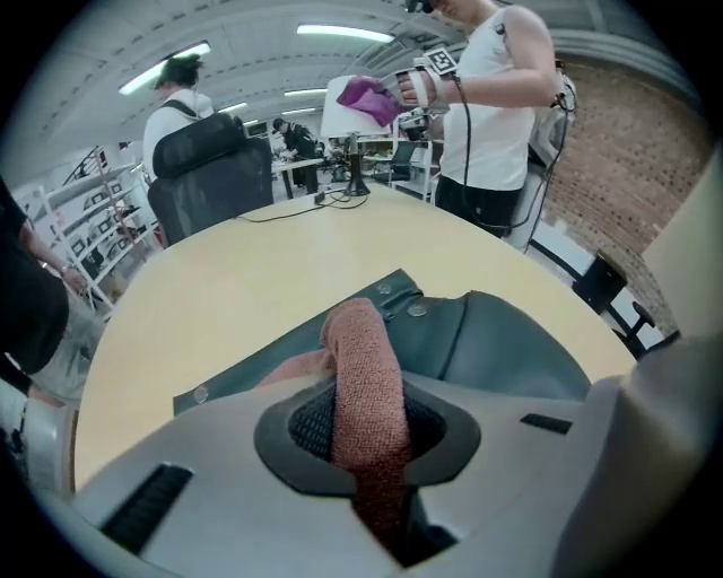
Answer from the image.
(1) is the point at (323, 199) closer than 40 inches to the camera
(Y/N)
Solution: Y
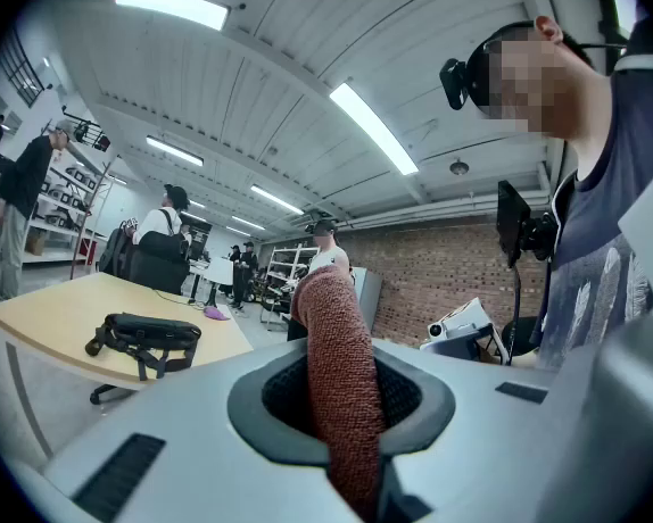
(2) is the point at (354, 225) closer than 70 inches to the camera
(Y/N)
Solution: N
